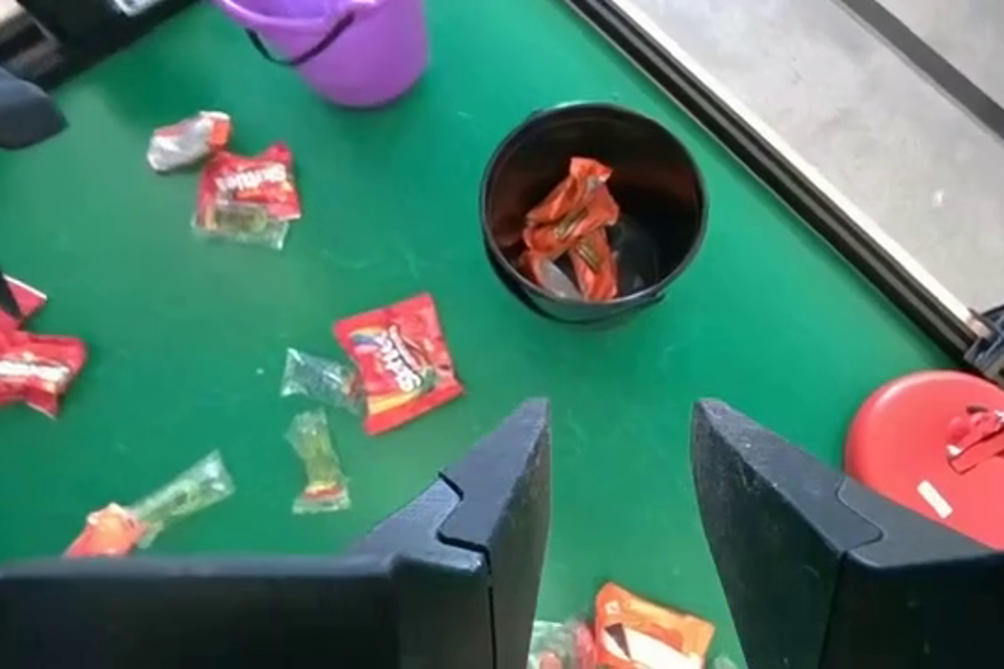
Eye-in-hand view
1. Width across the red candy packet at <389, 337>, please.
Options: 0.116 meters | 0.037 meters | 0.066 meters
0.066 meters
2. distance camera the black cup
Options: 0.876 meters | 0.426 meters
0.426 meters
